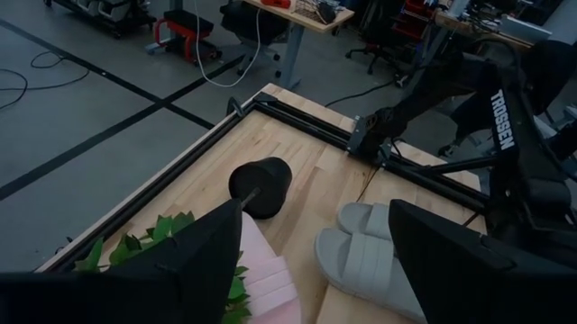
Prompt: What is the lateral distance, with direction, from the gripper tips to the green plant? A rough figure will do.
Response: Left 22 centimeters.

Prompt: What is the lateral distance, with direction, from the gripper tips to the pink slide at [271, 289]? A rough figure will do.
Response: Left 4 centimeters.

Prompt: What is the lateral distance, with direction, from the gripper tips to the grey slide at [361, 269]? A rough figure will do.
Response: Right 10 centimeters.

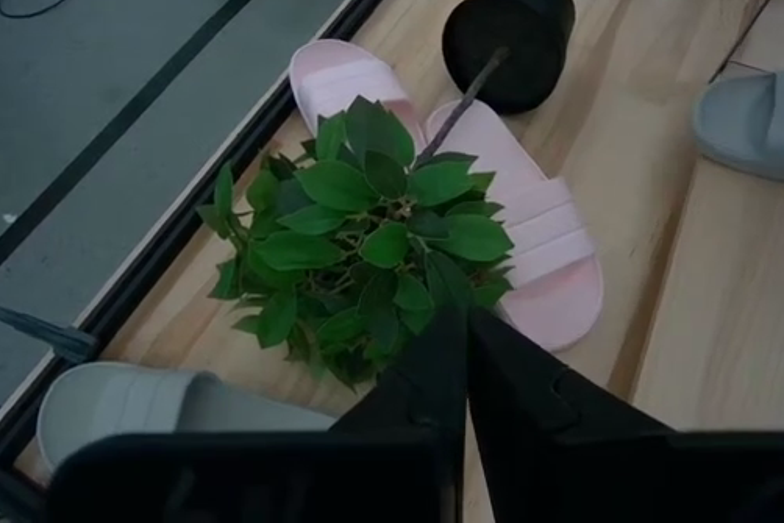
Prompt: What is the lateral distance, with direction, from the gripper tips to the pink slide at [552, 303]? A rough figure will do.
Response: Right 10 centimeters.

Prompt: What is the lateral distance, with direction, from the gripper tips to the green plant? A rough figure will do.
Response: Left 3 centimeters.

Prompt: What is the lateral distance, with direction, from the gripper tips to the black pot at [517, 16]? A rough figure will do.
Response: Right 8 centimeters.

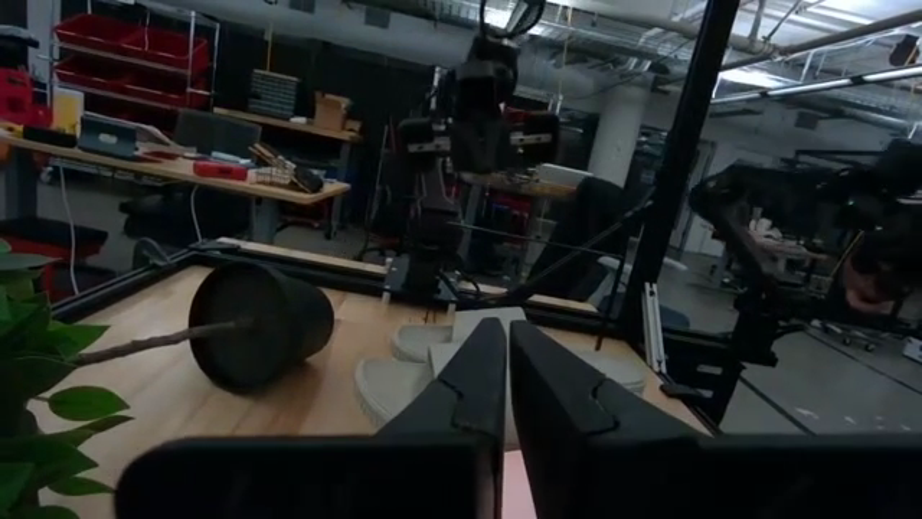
Prompt: What is the lateral distance, with direction, from the gripper tips to the black pot at [245, 358]? A rough figure will do.
Response: Left 22 centimeters.

Prompt: What is the lateral distance, with direction, from the gripper tips to the green plant? A rough figure will do.
Response: Left 20 centimeters.

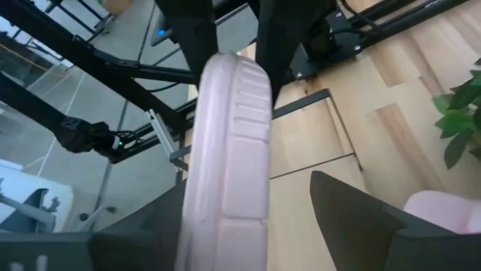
Prompt: What is the lateral distance, with direction, from the gripper tips to the green plant? A rough figure will do.
Response: Right 21 centimeters.

